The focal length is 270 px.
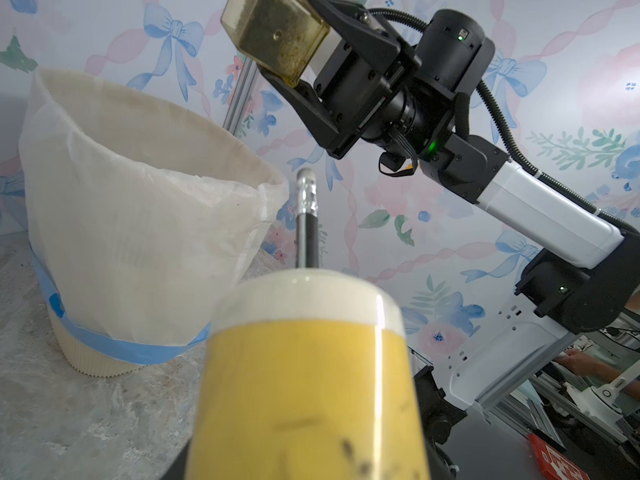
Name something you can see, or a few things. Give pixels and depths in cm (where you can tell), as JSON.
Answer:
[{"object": "sharpener", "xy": [309, 375], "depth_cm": 4.6}, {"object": "black pencil", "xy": [307, 225]}]

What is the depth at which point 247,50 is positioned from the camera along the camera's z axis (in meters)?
0.179

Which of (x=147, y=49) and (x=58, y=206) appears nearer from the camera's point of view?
(x=58, y=206)

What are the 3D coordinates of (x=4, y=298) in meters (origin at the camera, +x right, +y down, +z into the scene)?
(-0.444, 0.077, 0.351)

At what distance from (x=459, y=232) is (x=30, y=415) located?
806 mm

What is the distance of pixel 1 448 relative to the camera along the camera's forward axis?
0.250 metres

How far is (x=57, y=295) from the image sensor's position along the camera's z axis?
0.297 metres

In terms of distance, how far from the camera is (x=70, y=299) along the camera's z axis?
27.6 centimetres

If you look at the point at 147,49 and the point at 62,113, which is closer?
the point at 62,113

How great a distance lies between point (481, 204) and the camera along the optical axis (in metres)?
0.321

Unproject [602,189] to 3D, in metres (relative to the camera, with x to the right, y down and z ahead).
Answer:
(0.578, -0.097, 0.587)

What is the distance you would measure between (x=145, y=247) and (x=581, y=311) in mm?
509

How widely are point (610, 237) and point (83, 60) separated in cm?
77.0

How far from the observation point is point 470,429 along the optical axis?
65.2 cm

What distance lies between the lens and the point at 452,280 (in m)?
0.721

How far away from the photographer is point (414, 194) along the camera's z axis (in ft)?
2.288

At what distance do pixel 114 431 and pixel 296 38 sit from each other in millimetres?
434

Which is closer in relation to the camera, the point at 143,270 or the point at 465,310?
the point at 143,270
